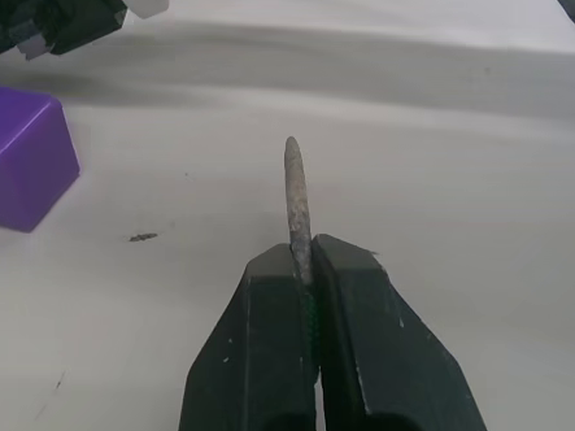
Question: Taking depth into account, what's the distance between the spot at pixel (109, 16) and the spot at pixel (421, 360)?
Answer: Approximately 6.3 inches.

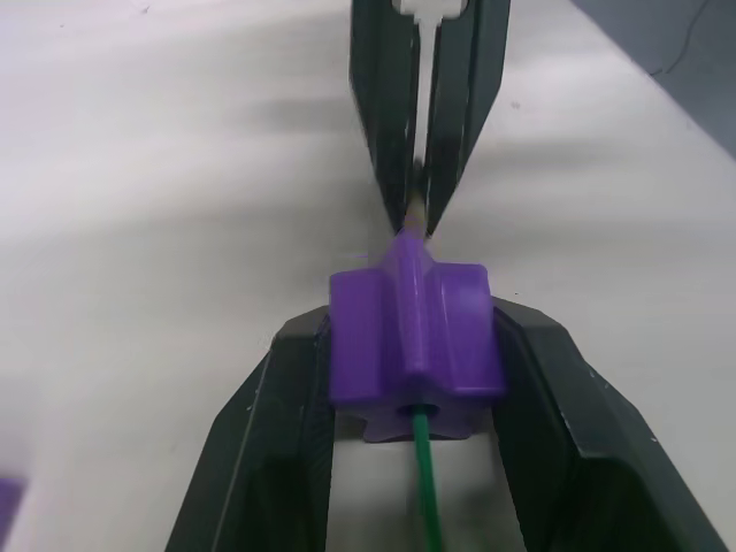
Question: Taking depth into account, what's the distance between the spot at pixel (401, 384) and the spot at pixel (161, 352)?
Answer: Approximately 2.6 inches.

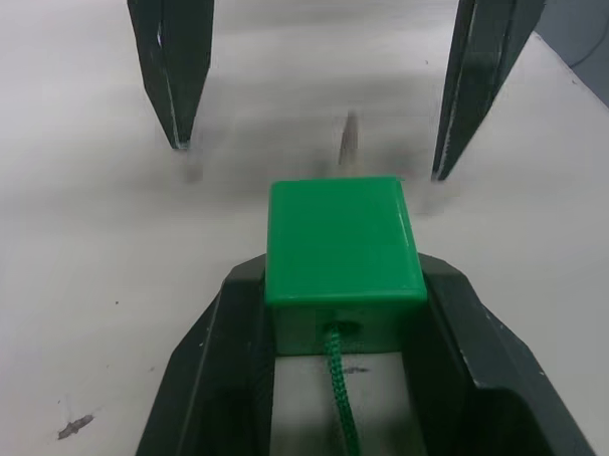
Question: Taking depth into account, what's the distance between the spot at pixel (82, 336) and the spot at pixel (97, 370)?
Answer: Approximately 0.4 inches.

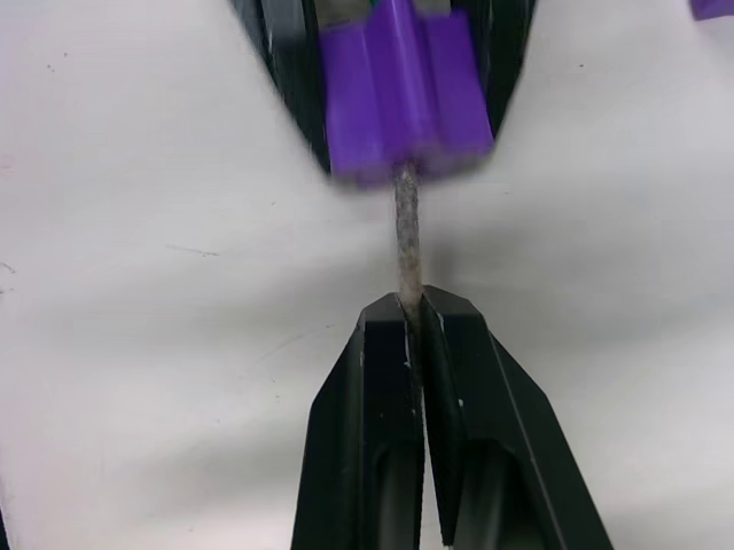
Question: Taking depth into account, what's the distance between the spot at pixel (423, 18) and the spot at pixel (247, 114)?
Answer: Approximately 1.8 inches.

